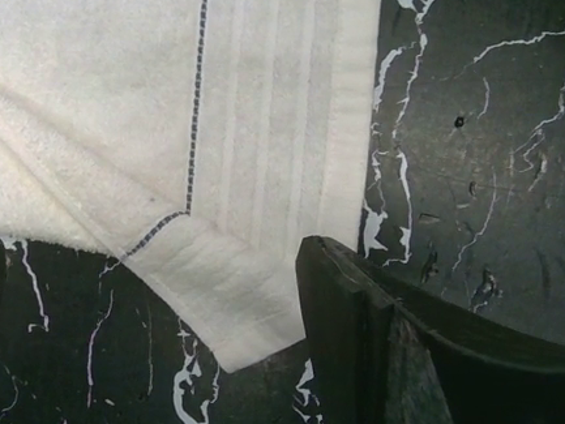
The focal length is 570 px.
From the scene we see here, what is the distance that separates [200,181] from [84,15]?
9.3 centimetres

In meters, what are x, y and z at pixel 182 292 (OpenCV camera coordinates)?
(-0.042, 0.034, 0.234)

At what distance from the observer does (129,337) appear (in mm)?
245

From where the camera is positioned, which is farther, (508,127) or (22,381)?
(22,381)

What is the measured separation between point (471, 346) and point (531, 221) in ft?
0.542

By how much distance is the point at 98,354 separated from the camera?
0.247m

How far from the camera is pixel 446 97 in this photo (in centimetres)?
23.1

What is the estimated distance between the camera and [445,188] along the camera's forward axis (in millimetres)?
233

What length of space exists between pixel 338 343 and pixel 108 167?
0.502 ft

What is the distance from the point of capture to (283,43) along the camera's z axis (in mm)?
235

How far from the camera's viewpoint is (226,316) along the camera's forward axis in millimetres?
235

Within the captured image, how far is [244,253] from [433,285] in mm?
74

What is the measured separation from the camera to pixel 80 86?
0.794ft

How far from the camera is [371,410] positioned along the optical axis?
10.3cm

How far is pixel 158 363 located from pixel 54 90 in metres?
0.131

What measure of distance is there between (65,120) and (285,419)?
0.525 ft

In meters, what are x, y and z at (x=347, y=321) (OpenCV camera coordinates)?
(0.012, 0.021, 0.114)

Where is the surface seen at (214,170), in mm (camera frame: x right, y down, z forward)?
(-29, -18, 239)

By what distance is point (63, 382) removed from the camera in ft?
0.817
